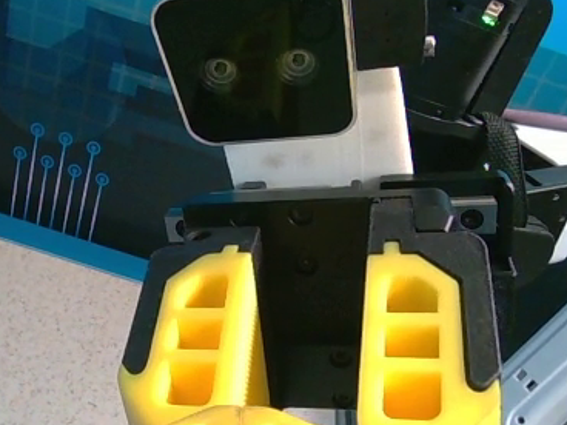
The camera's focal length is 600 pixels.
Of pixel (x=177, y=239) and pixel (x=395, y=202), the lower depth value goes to pixel (x=395, y=202).
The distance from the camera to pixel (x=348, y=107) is 15.0 cm.
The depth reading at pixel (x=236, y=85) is 14.6 cm.
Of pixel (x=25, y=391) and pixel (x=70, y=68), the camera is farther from pixel (x=70, y=68).
